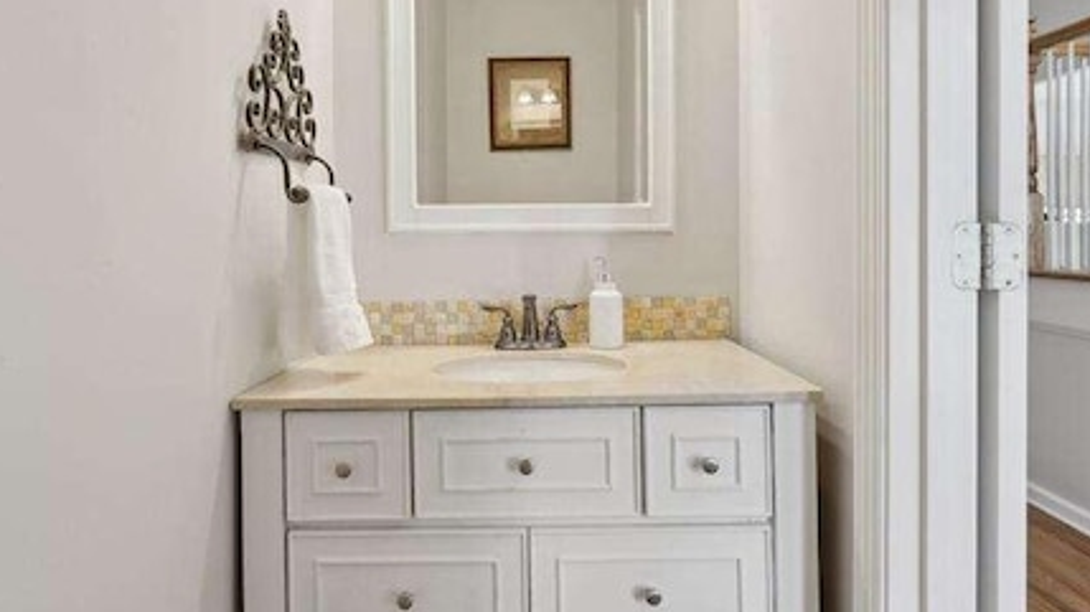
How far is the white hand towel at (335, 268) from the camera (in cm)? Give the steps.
Edges: (316, 184), (345, 352)
True size ≈ 32.7 cm
Apparent size = √((345 - 316)² + (352 - 184)²) = 170 px
Focal length ≈ 670 px
Depth = focal length · true size / apparent size = 670 · 32.7 / 170 = 128.9 cm
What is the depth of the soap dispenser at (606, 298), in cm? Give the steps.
Edges: (603, 257), (606, 350)
True size ≈ 21.5 cm
Apparent size = √((606 - 603)² + (350 - 257)²) = 93 px
Depth = focal length · true size / apparent size = 670 · 21.5 / 93 = 154.9 cm
